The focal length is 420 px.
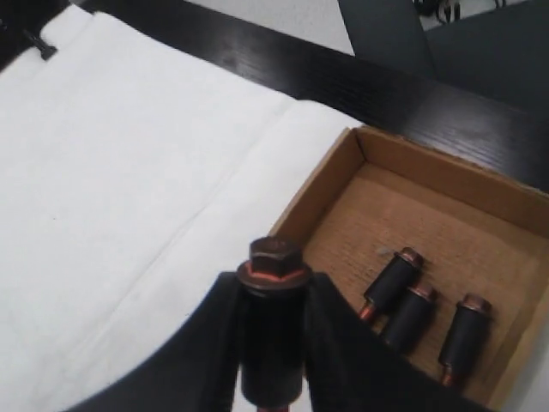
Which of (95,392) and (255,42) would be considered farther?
(255,42)

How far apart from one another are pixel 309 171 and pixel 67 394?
0.811ft

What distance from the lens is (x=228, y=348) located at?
9.0cm

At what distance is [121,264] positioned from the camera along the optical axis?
0.35m

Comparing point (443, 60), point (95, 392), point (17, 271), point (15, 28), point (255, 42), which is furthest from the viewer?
point (443, 60)

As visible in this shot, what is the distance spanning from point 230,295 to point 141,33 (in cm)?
48.0

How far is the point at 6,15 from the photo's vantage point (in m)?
0.60

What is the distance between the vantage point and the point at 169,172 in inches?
15.24

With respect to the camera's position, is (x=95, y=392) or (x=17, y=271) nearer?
(x=95, y=392)

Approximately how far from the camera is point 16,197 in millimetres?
435

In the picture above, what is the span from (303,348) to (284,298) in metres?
0.02

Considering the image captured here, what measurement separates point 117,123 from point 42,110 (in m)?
0.12

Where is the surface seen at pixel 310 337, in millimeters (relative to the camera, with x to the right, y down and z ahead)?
(8, 37, 104)

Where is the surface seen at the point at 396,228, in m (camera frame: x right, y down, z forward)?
(0.084, 0.029, 0.293)

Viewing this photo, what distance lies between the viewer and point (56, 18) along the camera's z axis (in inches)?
22.82

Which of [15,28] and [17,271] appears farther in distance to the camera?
[15,28]

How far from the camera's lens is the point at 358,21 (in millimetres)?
477

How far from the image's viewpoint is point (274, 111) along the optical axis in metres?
0.38

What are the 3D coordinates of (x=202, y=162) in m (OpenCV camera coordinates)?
(-0.066, -0.022, 0.380)

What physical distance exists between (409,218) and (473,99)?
0.11 meters

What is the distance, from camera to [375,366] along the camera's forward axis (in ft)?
0.24

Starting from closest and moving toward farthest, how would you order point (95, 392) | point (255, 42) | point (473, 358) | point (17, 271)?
point (473, 358) < point (95, 392) < point (17, 271) < point (255, 42)

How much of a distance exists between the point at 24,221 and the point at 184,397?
422 millimetres
